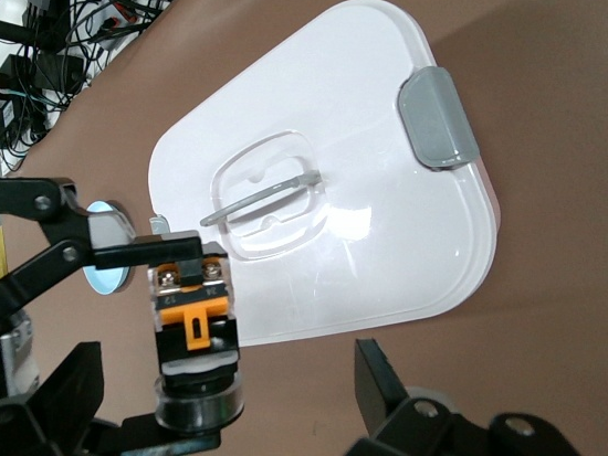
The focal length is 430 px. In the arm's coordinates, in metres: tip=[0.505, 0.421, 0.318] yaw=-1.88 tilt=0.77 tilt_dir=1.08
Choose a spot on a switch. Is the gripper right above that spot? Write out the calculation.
Switch: pixel (190, 314)
Spot straight below the gripper: (408, 282)
Offset right in the picture ≈ -0.013 m
Offset up in the picture ≈ 0.013 m, after correcting for the viewing angle (in raw pixels, the point is below the landing spot)
Picture right, in the arm's axes = (cos(yaw), sin(yaw)) = (cos(-1.88), sin(-1.88)) = (-0.304, -0.953)
Picture up, in the arm's axes = (-sin(yaw), cos(yaw)) = (0.953, -0.304)
Move = offset right * picture right + offset up * picture up = -0.013 * (-0.304, -0.953) + 0.013 * (0.953, -0.304) = (0.016, 0.008) m
Target = tip + move = (0.505, 0.421) + (0.016, 0.008) = (0.521, 0.429) m
Length of the move = sqrt(0.016^2 + 0.008^2) = 0.018 m
Lined up (within 0.02 m)? 0.018 < 0.02, so yes
